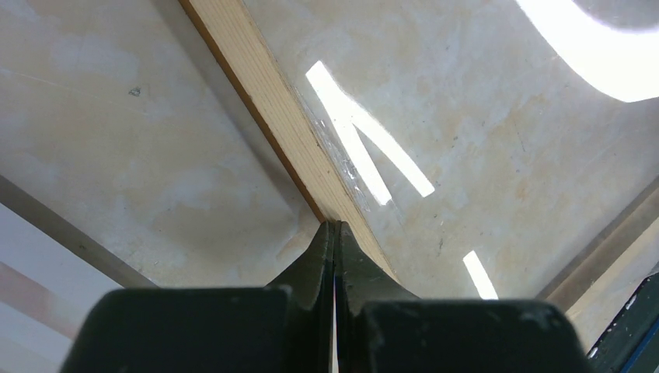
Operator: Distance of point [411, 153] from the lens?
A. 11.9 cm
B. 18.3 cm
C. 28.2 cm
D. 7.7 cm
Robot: B
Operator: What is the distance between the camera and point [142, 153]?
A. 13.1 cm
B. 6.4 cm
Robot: A
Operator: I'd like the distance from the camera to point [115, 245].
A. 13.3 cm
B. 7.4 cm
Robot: A
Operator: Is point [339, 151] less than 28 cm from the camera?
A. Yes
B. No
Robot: A
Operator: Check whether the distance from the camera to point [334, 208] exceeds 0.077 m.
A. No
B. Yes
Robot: B
